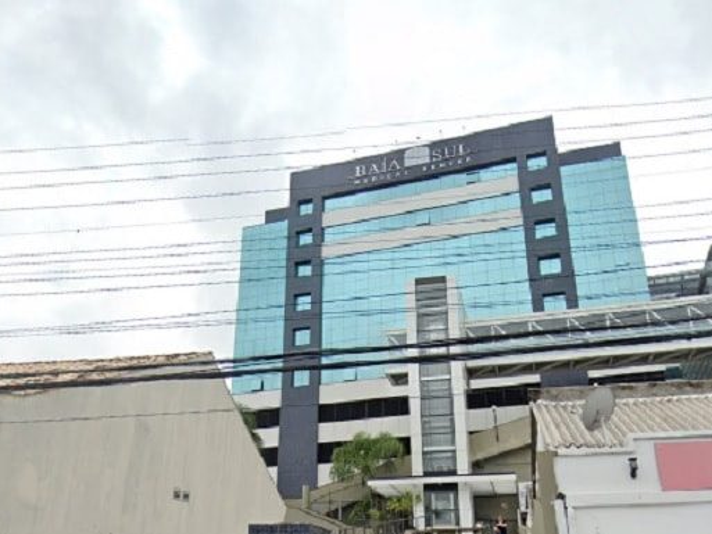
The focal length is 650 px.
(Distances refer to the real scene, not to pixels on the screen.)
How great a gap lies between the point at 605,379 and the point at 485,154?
19.0 metres

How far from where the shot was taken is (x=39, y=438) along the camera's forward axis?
39.7 ft

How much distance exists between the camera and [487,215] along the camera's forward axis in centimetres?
4672

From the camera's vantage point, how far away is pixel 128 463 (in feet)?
42.2

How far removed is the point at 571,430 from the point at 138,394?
8384 millimetres

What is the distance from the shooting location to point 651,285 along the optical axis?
196ft

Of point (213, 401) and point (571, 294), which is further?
point (571, 294)

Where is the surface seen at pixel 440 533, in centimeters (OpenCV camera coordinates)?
(317, 994, 2406)

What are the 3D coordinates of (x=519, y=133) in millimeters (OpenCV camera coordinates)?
(12529, -10197, 48904)

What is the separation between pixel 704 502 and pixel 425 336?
1003 inches

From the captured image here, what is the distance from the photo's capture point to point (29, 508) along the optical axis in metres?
11.7

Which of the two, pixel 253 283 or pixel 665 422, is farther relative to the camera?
pixel 253 283

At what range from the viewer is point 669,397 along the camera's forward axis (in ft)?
42.1

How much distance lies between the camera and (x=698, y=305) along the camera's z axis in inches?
1244

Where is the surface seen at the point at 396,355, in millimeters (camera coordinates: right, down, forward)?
(2306, 5042, 36838)

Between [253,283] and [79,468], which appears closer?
[79,468]

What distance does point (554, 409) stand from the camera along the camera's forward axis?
12.3 metres

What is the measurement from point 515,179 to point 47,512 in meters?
40.8

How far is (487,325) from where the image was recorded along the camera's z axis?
116ft

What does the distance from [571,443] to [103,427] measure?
28.5ft

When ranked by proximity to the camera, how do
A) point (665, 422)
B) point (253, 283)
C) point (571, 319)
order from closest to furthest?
point (665, 422)
point (571, 319)
point (253, 283)

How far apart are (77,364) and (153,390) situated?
2080 millimetres

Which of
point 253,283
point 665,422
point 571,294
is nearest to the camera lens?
point 665,422
